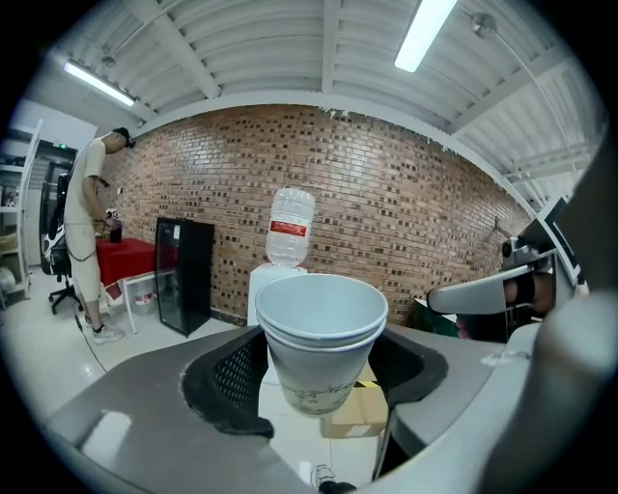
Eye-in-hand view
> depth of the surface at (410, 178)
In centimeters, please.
118.3 cm
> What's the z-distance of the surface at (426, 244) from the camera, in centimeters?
123.8 cm
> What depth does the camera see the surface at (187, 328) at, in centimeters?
96.3 cm
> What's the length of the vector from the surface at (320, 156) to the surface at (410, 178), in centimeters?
91.1 cm
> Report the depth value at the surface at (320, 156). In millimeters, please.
1193 mm
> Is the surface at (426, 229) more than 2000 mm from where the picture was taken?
No
